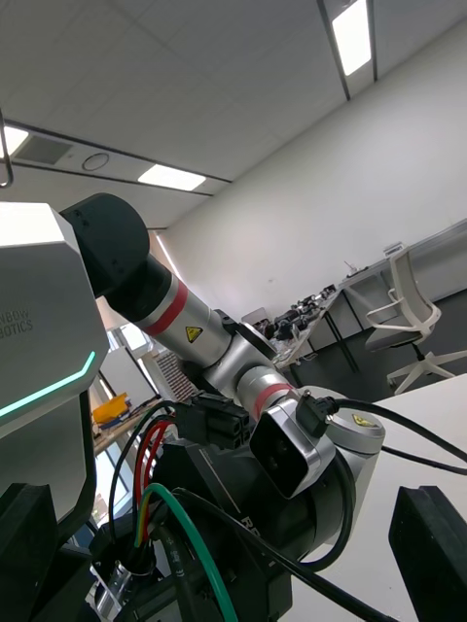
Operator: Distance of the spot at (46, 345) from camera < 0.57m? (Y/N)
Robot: Y
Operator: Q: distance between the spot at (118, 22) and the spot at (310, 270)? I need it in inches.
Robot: 139.2in
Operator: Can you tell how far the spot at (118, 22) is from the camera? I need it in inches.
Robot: 75.6in
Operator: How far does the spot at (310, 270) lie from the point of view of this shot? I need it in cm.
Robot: 491.8cm
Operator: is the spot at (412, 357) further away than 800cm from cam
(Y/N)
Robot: N
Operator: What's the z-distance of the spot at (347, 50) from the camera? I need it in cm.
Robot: 333.8cm
